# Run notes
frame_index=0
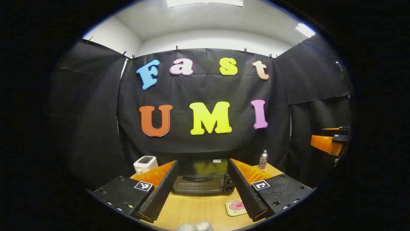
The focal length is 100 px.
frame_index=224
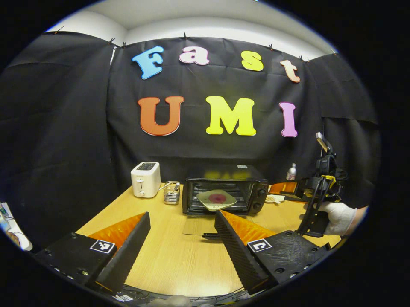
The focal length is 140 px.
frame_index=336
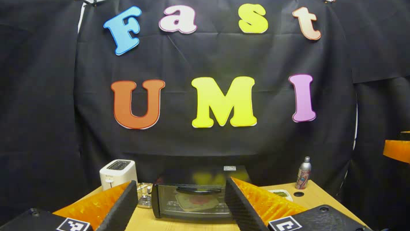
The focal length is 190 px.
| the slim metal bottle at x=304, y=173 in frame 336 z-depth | 70.7 centimetres |
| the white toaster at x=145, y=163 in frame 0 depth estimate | 50.0 centimetres |
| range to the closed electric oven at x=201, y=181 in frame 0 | 35.3 centimetres |
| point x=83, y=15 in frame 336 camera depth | 86.2 centimetres |
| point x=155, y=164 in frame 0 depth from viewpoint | 59.8 centimetres |
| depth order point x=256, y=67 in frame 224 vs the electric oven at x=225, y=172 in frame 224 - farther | point x=256, y=67 in frame 224 |
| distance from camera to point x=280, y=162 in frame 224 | 87.8 centimetres |
